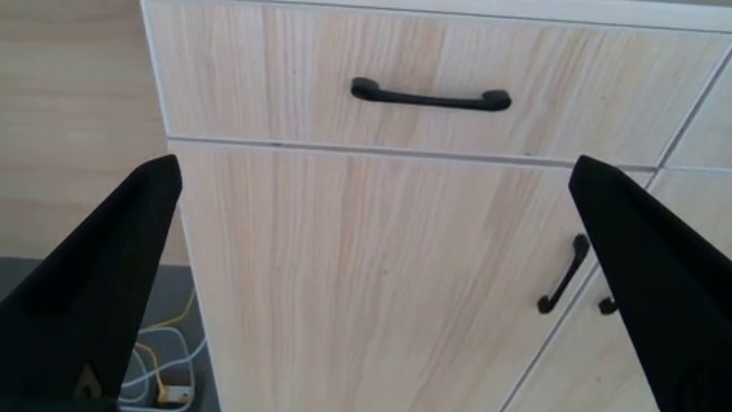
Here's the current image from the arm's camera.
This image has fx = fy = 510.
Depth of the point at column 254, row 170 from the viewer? 45.8 cm
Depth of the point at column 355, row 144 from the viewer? 44.5 cm
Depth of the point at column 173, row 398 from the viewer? 108.6 cm
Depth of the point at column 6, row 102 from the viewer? 96.4 cm
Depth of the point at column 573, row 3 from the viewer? 35.0 cm
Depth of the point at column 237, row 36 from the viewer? 37.6 cm
